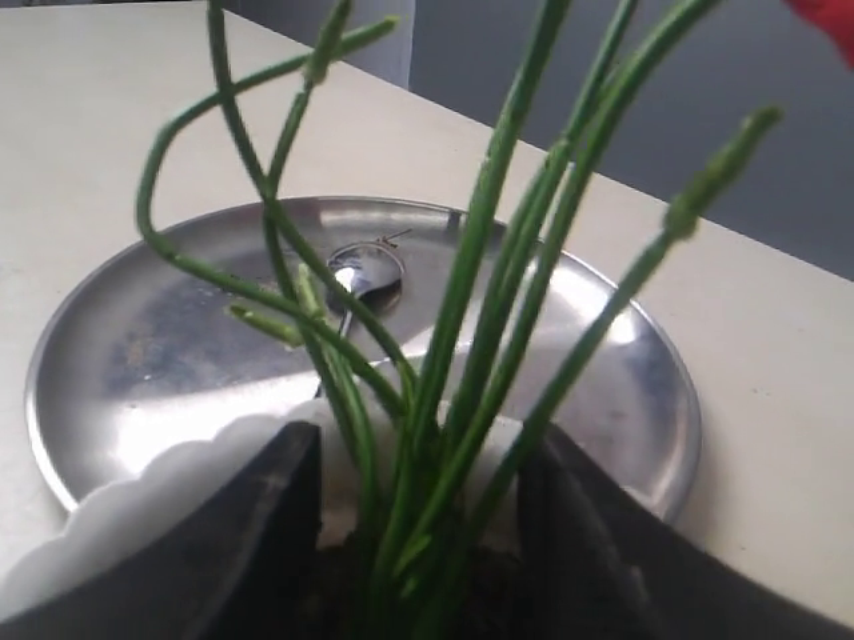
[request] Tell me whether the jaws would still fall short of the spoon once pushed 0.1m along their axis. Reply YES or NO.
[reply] YES
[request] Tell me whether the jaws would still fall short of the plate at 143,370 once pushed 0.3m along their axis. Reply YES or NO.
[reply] NO
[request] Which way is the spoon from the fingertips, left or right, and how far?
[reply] left by 0.027m
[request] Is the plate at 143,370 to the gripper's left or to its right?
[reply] left
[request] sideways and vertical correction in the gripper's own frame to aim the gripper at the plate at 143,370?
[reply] left by 0.109m, down by 0.047m
